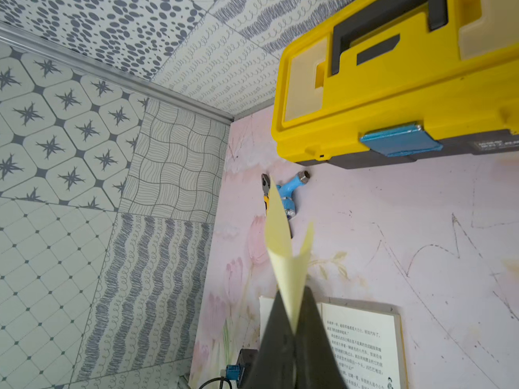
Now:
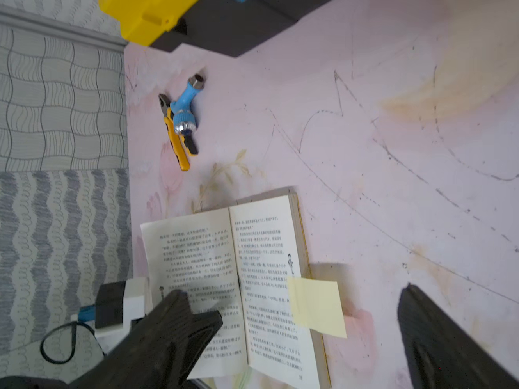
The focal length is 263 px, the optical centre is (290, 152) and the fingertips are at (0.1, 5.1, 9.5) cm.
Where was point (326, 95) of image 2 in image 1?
[441, 232]
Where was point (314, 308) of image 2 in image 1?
out of view
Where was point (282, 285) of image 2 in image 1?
out of view
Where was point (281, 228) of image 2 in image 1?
[383, 347]
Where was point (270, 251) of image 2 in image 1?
[366, 366]
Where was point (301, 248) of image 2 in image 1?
[402, 375]
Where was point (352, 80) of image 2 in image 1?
[472, 229]
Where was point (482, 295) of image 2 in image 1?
out of view
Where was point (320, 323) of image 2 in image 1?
out of view
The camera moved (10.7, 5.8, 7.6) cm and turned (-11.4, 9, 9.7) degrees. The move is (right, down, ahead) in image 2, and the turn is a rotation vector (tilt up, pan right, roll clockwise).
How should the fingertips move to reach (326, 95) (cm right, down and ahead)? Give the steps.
Match in image 1: (441, 232)
Lens distortion: small
Corrected for the turn = (441, 232) rotated by (11.4, -9, -9.7) degrees = (393, 154)
Parallax in x = 393 - 326 = 67 px
Pixels from centre = 393 - 290 = 103 px
Depth = (focal length · move right - pixels from centre · move ahead) / parallax = (263 · 10.7 - 103 · 7.6) / 67 = (2814.1 - 782.8) / 67 = 2031.3 / 67 = 30.3 cm
Right of the camera ≈ 4.1 cm
Down from the camera ≈ -6.1 cm
From the fingertips = (right, down, depth) - fingertips = (4.1, -6.1, 30.3) - (0.1, 5.1, 9.5) = (4.0, -11.2, 20.8) cm
Between the fingers? no
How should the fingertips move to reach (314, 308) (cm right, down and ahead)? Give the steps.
Match in image 1: out of view, so can't triangulate
Depth ≈ 29.4 cm
Right of the camera ≈ 2.7 cm
Down from the camera ≈ 16.3 cm
From the fingertips = (right, down, depth) - fingertips = (2.7, 16.3, 29.4) - (0.1, 5.1, 9.5) = (2.6, 11.2, 19.9) cm
Between the fingers? no
